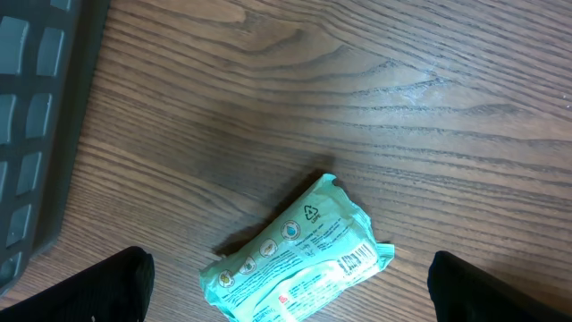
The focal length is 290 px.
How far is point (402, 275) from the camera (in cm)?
21.7
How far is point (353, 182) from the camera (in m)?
0.207
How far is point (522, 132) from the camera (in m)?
0.189
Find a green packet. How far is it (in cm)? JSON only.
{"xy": [315, 253], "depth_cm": 19.3}
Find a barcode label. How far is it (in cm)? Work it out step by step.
Position in the image: (358, 260)
Opposite edges: (343, 269), (372, 251)
Size in the image = √((372 − 343)² + (269 − 251)²) = 34 px
Physical size ≈ 2.4 cm
Distance = focal length × physical size ÷ size in the image = 290 × 2.4 ÷ 34 = 20.5 cm
